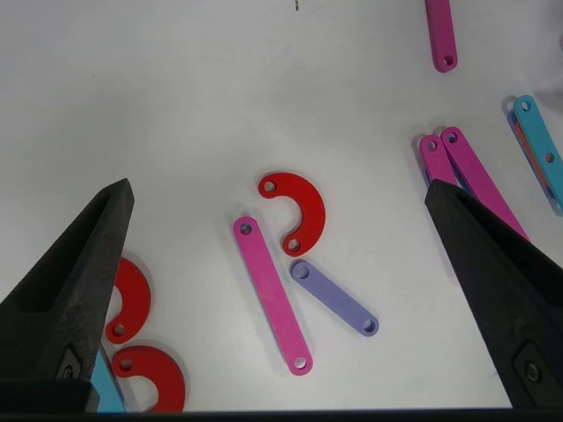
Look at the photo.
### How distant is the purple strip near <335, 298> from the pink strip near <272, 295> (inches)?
2.1

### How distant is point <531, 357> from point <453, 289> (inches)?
10.8

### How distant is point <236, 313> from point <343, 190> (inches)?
5.3

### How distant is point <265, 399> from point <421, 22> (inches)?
13.7

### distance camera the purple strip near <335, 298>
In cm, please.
31.1

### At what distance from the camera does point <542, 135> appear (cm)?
34.6

